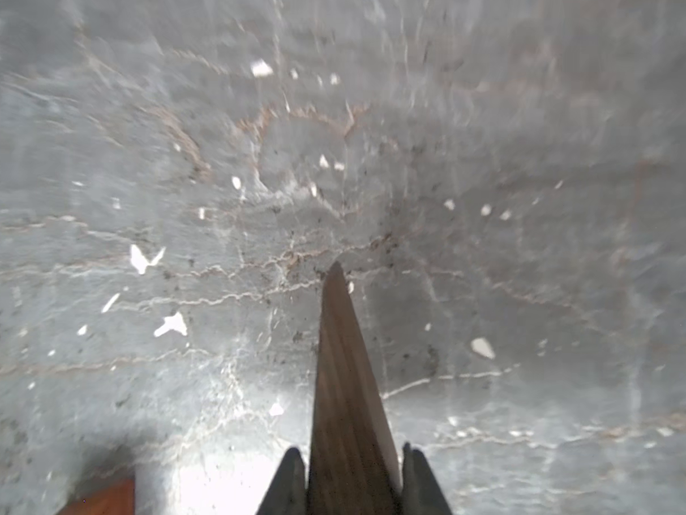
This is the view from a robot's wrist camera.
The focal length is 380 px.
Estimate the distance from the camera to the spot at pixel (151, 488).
about 0.139 metres
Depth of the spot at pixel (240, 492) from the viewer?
about 0.139 metres
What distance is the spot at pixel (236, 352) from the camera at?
about 0.137 metres
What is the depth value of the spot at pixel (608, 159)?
about 0.135 metres
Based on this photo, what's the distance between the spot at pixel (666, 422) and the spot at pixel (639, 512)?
about 0.033 metres
